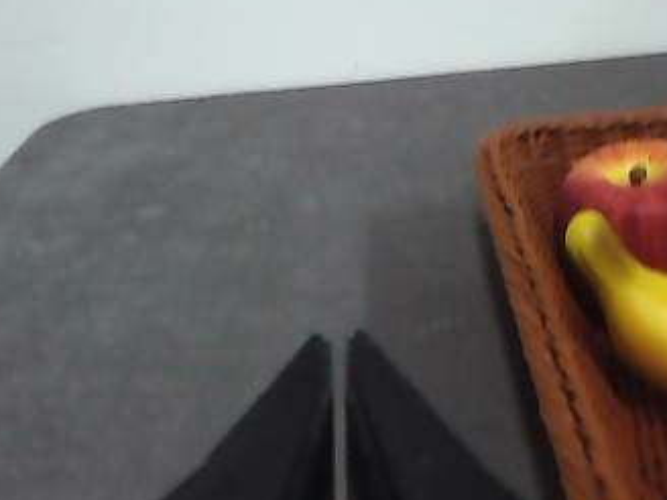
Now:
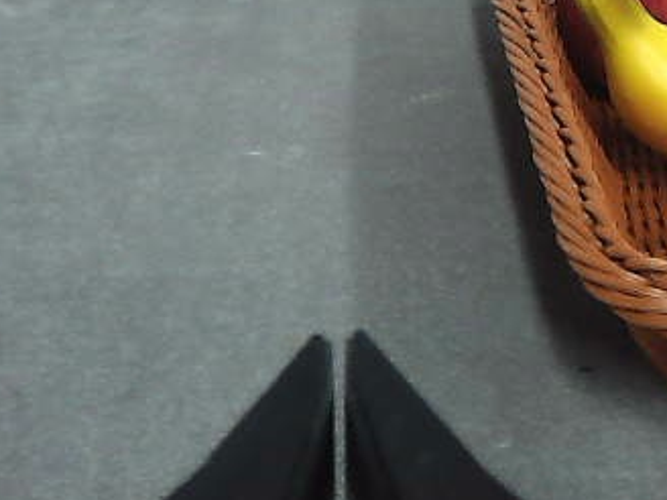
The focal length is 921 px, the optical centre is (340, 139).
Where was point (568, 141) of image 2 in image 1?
[571, 395]
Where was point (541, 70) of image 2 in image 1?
[542, 316]
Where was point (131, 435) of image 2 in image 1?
out of view
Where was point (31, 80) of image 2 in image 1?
[57, 320]
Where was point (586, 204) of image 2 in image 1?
[592, 466]
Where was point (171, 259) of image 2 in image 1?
out of view
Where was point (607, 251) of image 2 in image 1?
out of view
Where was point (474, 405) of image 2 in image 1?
out of view
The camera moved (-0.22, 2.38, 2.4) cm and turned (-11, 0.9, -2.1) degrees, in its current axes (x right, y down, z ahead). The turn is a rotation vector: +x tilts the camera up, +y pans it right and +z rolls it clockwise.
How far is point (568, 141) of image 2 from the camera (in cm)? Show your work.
In image 1: (571, 395)
Lens distortion: small
With the camera's turn undone = (571, 395) rotated by (11, -0.9, 2.1) degrees = (542, 219)
Shift in y = 219 - 141 = 78 px
Pixels from centre = 219 - 139 = 80 px
Depth = (focal length * move down - pixels from centre * move ahead) / shift = (921 * 2.38 - 80 * 2.4) / 78 = (2191.98 - 192) / 78 = 1999.98 / 78 = 25.6 cm
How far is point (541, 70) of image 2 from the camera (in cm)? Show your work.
In image 1: (542, 316)
Lens distortion: small
With the camera's turn undone = (542, 316) rotated by (11, -0.9, 2.1) degrees = (520, 144)
Shift in y = 144 - 70 = 74 px
Pixels from centre = 144 - 139 = 5 px
Depth = (focal length * move down - pixels from centre * move ahead) / shift = (921 * 2.38 - 5 * 2.4) / 74 = (2191.98 - 12) / 74 = 2179.98 / 74 = 29.5 cm
